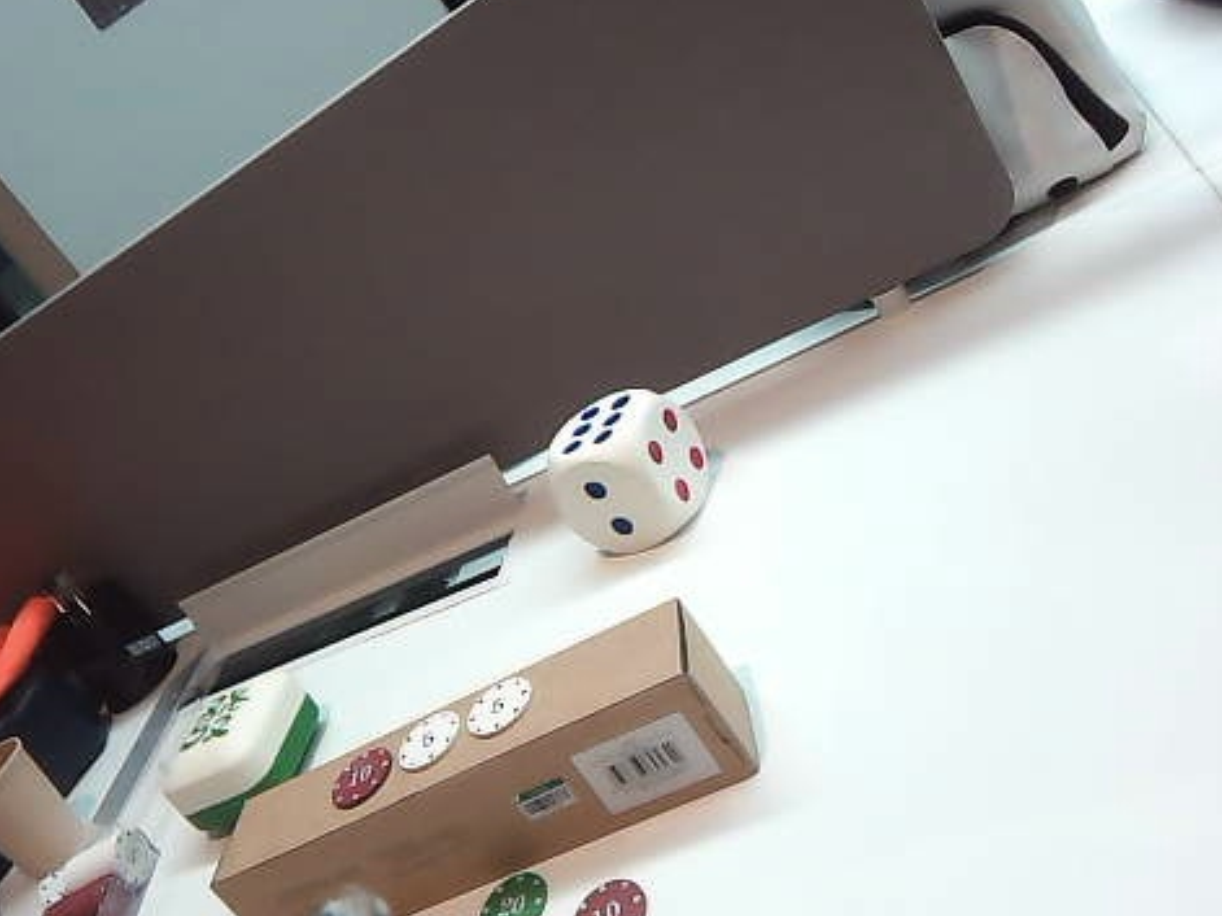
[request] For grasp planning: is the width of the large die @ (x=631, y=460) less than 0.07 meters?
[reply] no
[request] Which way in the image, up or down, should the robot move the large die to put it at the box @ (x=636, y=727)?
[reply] down
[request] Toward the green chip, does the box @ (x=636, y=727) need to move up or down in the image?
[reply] down
